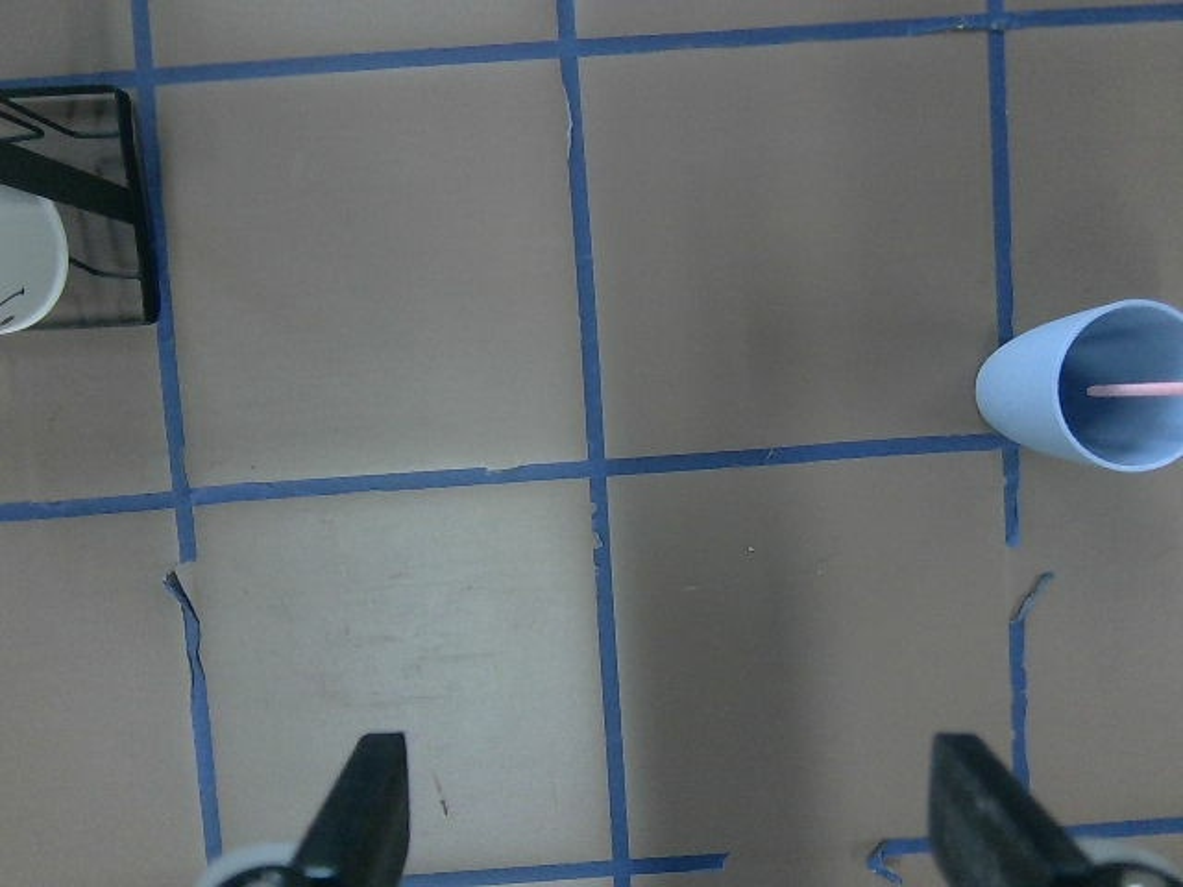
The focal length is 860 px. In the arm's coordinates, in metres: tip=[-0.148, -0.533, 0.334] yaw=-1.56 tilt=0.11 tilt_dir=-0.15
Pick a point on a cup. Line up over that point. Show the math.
Cup: pixel (1085, 379)
Spot straight below the gripper: (613, 542)
Error right in the image ≈ 0.264 m
Error up in the image ≈ 0.088 m
Image right, in the arm's axes = (cos(yaw), sin(yaw)) = (cos(-1.56), sin(-1.56)) = (0.011, -1.000)
Image up, in the arm's axes = (-sin(yaw), cos(yaw)) = (1.000, 0.011)
Move = error right * image right + error up * image up = 0.264 * (0.011, -1.000) + 0.088 * (1.000, 0.011) = (0.091, -0.263) m
New position = tip + move = (-0.148, -0.533) + (0.091, -0.263) = (-0.057, -0.796) m
Distance to move = sqrt(0.091^2 + (-0.263)^2) = 0.278 m
Lined up to begin with (within 0.02 m)? 0.278 >= 0.02, so no
